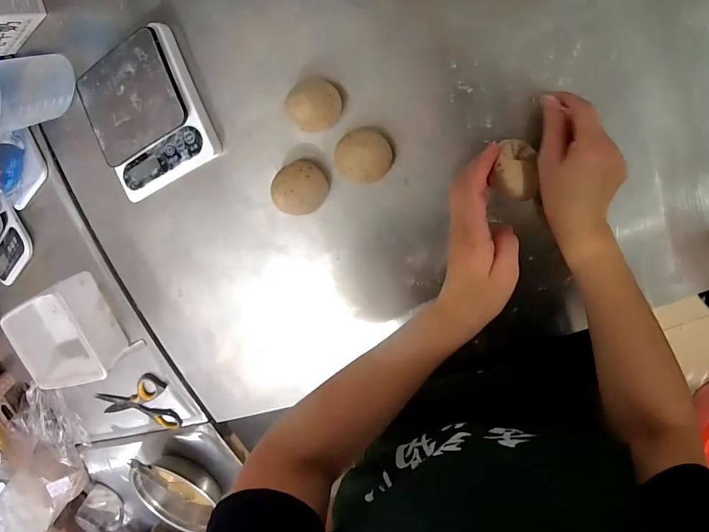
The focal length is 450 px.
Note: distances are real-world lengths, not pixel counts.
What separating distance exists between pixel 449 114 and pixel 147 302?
0.446 meters

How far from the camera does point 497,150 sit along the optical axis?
36.0 cm

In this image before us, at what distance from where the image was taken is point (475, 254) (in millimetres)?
338

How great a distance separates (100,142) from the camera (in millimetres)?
438

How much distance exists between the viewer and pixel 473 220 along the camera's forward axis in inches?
13.34

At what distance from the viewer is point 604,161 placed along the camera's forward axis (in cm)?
31.0

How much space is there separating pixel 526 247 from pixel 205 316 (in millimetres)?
394

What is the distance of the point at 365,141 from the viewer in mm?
385

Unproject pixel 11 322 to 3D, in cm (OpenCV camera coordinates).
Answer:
(-55.3, 7.0, 55.6)

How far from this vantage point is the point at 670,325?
1169 millimetres

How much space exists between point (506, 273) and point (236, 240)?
0.300 m

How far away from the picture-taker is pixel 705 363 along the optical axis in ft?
3.739

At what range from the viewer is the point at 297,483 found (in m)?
0.323

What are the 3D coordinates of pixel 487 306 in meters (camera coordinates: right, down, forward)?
(0.108, 0.031, 0.348)

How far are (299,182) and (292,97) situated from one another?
0.266ft

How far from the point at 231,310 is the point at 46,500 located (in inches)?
27.74

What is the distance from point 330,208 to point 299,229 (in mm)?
43

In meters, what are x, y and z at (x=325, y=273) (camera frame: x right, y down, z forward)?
(-0.031, 0.008, 0.493)
